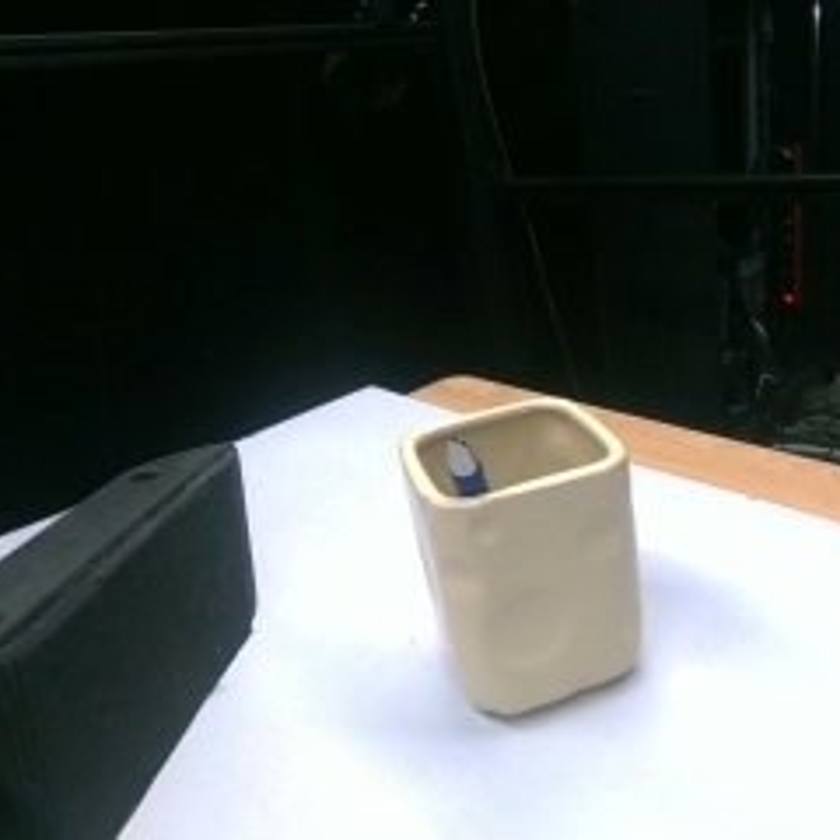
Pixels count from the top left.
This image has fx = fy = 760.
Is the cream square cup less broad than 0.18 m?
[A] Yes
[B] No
A
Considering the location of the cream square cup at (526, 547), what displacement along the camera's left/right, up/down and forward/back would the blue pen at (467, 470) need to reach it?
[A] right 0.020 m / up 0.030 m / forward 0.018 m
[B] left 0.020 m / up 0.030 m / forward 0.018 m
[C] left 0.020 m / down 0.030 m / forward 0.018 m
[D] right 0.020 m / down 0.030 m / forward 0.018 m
D
